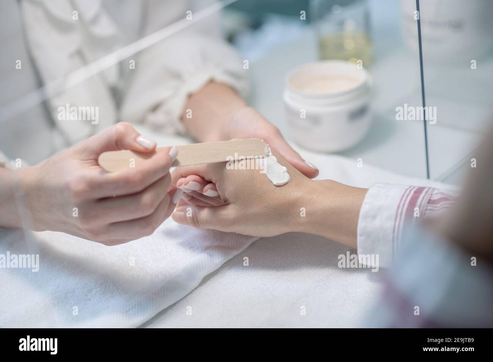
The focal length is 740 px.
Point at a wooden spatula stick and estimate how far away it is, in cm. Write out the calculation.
Position in the image: (189, 155)
Edge pixels: (99, 162), (267, 147)
Size in the image = sqrt((267 - 99)^2 + (162 - 147)^2) = 169 px
Actual size: about 13.9 cm
Depth = focal length * actual size / size in the image = 740 * 13.9 / 169 = 60.9 cm
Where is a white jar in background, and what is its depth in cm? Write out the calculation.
Position in the image: (328, 104)
Edge pixels: (328, 60), (328, 152)
Size in the image = 152 - 60 = 92 px
Actual size: about 9.6 cm
Depth = focal length * actual size / size in the image = 740 * 9.6 / 92 = 77.2 cm
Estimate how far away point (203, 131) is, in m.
0.802
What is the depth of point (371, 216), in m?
0.612
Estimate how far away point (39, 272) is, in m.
0.643
